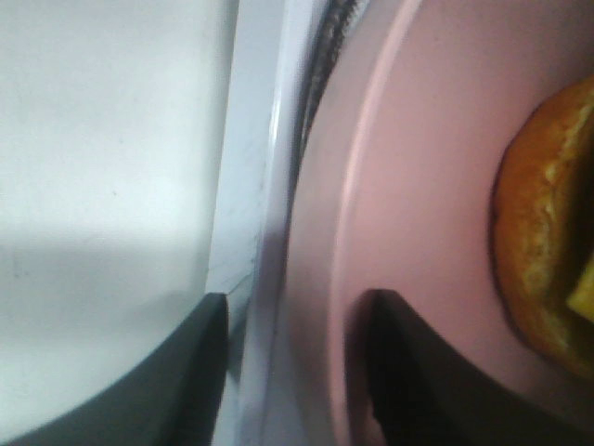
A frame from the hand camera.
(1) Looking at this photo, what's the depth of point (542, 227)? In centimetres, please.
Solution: 13.4 cm.
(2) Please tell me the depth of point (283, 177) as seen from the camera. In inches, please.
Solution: 4.7 in.
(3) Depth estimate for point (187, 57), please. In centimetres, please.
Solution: 15.3 cm.
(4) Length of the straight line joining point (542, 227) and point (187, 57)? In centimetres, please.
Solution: 12.1 cm.
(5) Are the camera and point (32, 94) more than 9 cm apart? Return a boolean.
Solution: True
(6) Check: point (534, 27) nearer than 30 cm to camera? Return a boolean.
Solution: True
